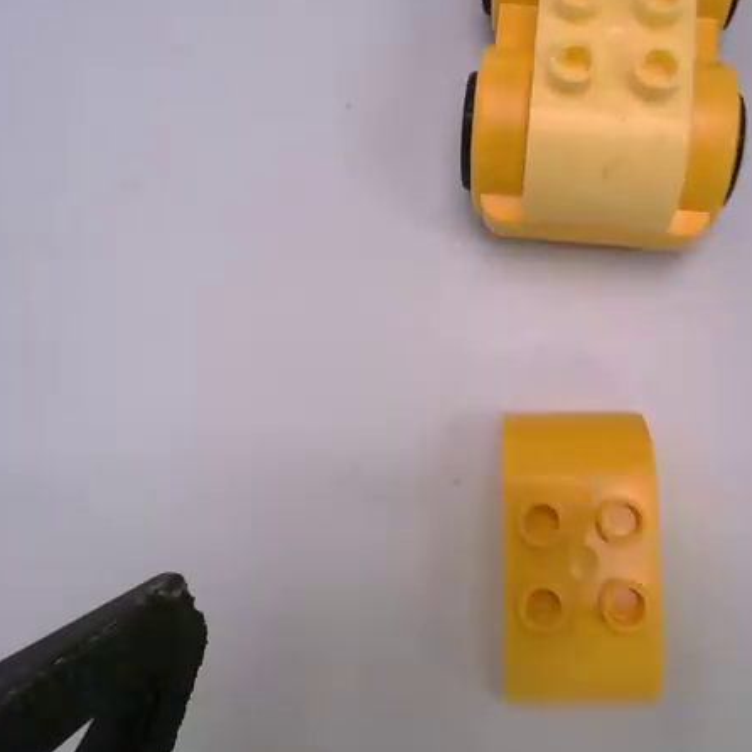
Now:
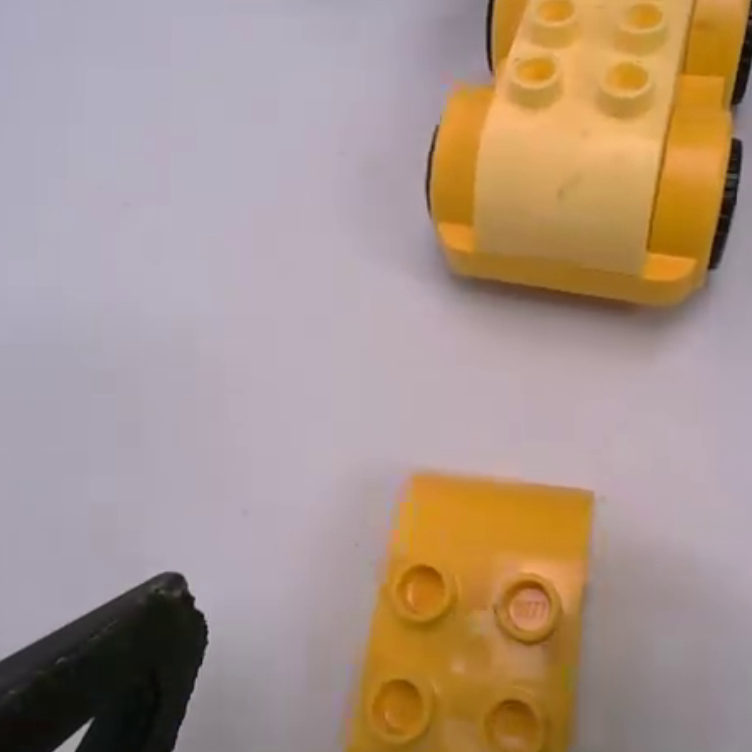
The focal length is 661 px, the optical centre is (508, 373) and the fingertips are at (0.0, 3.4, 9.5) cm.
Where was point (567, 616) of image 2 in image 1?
[648, 518]
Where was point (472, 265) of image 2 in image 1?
[514, 229]
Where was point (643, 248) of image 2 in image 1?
[673, 210]
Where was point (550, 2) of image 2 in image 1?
out of view
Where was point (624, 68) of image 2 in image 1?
[655, 54]
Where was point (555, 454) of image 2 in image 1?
[601, 383]
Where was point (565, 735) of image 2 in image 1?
[661, 608]
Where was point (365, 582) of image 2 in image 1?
[466, 510]
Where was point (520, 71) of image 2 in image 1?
[560, 61]
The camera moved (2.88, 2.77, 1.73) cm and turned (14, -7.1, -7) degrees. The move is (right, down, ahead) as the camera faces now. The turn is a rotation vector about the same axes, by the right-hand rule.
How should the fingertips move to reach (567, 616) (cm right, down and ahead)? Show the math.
In image 1: (648, 518)
Lens distortion: small
With the camera's turn undone = (648, 518) rotated by (-14, 7.1, 7) degrees = (722, 734)
Parallax in x = 722 - 567 = 155 px
Pixels from centre = 722 - 508 = 214 px
Depth = (focal length · move right - pixels from centre · move ahead) / parallax = (661 · 2.88 - 214 · 1.73) / 155 = (1903.68 - 370.22) / 155 = 1533.46 / 155 = 9.9 cm
Right of the camera = (x - centre x) · depth / focal length = (567 - 508) · 9.9 / 661 = 0.9 cm
Down from the camera = (y - centre y) · depth / focal length = (616 - 373) · 9.9 / 661 = 3.6 cm
Offset = (right, down, depth) - fingertips = (0.9, 3.6, 9.9) - (0.0, 3.4, 9.5) = (0.9, 0.2, 0.4) cm
Would the fingertips close on that exact spot? yes
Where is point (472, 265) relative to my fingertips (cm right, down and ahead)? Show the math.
In image 1: (514, 229)
Lens distortion: small
With the camera's turn undone = (514, 229) rotated by (-14, 7.1, 7) degrees = (603, 399)
Parallax in y = 399 - 265 = 134 px
Pixels from centre = 399 - 373 = 26 px
Depth = (focal length · move down - pixels from centre · move ahead) / parallax = (661 · 2.77 - 26 · 1.73) / 134 = (1830.97 - 44.98) / 134 = 1785.99 / 134 = 13.3 cm
Right of the camera = (x - centre x) · depth / focal length = (472 - 508) · 13.3 / 661 = -0.7 cm
Down from the camera = (y - centre y) · depth / focal length = (265 - 373) · 13.3 / 661 = -2.2 cm
Offset = (right, down, depth) - fingertips = (-0.7, -2.2, 13.3) - (0.0, 3.4, 9.5) = (-0.7, -5.6, 3.8) cm
Would the fingertips close on that exact spot? no
